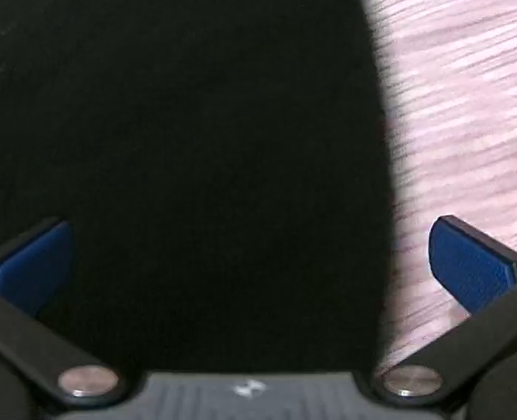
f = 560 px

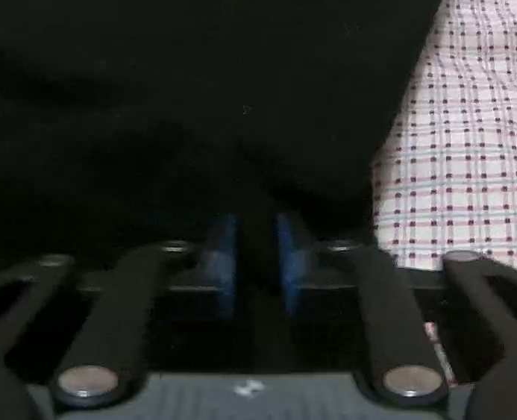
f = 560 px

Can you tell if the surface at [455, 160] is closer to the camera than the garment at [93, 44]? yes
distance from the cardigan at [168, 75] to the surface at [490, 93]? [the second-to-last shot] Close to 158 mm.
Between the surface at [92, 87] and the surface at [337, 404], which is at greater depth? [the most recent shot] The surface at [92, 87] is farther.
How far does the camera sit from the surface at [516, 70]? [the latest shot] Somewhere near 218 mm.
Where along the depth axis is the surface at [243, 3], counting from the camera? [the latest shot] 242 mm from the camera.
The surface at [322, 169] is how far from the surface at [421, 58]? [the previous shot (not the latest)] Close to 76 mm.
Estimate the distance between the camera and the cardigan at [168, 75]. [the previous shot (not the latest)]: It's 275 mm away.
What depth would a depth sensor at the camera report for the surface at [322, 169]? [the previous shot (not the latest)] Around 221 mm.
